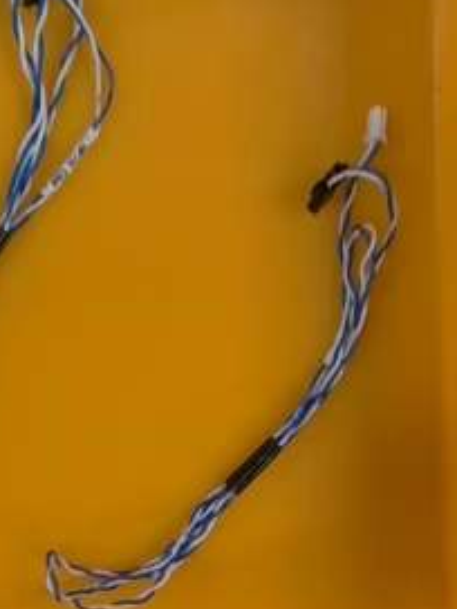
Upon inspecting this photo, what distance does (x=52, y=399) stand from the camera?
24.0 cm

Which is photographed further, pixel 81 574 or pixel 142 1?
pixel 81 574

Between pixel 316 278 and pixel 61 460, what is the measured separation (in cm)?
8.7

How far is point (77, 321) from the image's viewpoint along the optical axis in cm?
23.8

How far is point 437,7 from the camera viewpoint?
243 mm

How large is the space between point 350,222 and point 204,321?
4.7 cm

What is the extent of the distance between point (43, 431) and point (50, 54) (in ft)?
0.317

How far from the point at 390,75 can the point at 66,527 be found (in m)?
0.151

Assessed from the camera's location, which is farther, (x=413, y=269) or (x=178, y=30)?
(x=413, y=269)

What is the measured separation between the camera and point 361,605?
270 millimetres

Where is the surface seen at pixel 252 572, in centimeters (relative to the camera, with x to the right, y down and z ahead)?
(0.7, 8.1, 26.1)

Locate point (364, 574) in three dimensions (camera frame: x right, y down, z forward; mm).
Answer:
(42, 84, 268)

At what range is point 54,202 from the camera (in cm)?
23.2

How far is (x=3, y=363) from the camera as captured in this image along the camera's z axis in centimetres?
23.6

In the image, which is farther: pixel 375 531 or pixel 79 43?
pixel 375 531

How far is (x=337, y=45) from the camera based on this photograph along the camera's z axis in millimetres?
240

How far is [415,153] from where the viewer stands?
0.249 meters

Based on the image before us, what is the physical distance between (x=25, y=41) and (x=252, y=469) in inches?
4.99

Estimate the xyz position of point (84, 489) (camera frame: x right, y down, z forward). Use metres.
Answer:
(-0.041, 0.053, 0.246)

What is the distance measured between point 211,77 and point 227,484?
0.110 m

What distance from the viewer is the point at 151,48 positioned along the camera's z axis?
9.07 inches
